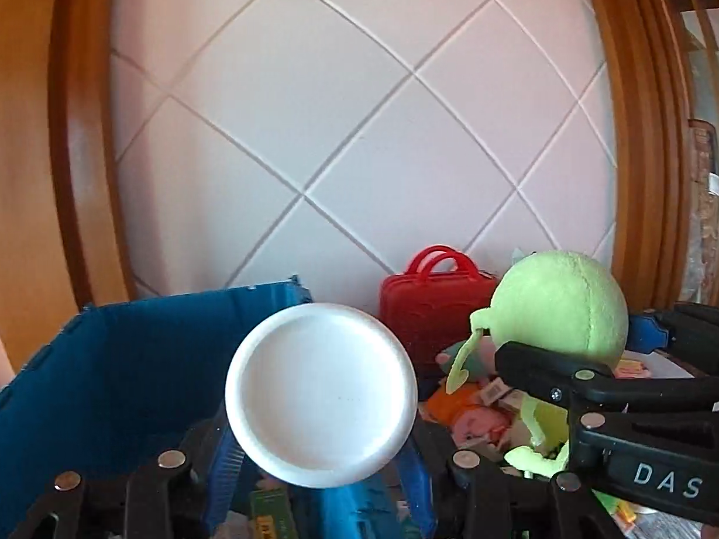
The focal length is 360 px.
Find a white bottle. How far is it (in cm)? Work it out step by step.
Position in the image: (320, 393)
Edge pixels: (224, 396), (417, 396)
Apparent size = 417 - 224 = 193 px
True size ≈ 4.7 cm
Distance from the camera = focal length · true size / apparent size = 360 · 4.7 / 193 = 8.8 cm
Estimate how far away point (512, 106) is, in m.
0.736
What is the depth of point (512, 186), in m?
0.813
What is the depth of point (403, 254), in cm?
85.6
